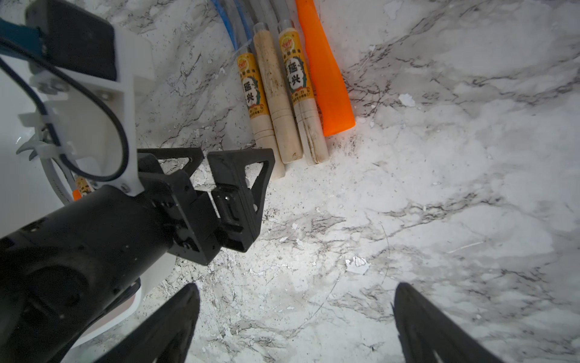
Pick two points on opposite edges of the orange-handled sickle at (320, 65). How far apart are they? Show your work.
Physical size ≈ 2.5 cm
Opposite edges: (310, 68), (336, 62)
Apparent size = √((336 − 310)² + (68 − 62)²) = 27 px
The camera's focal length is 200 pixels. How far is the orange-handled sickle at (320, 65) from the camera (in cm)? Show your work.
Distance from the camera = focal length × physical size ÷ apparent size = 200 × 2.5 ÷ 27 = 18.5 cm
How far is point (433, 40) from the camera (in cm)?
18.3
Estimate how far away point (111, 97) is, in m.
0.113
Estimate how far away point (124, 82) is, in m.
0.112
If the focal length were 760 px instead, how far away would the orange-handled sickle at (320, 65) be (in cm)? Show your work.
Distance from the camera = focal length × physical size ÷ apparent size = 760 × 2.5 ÷ 27 = 70.4 cm
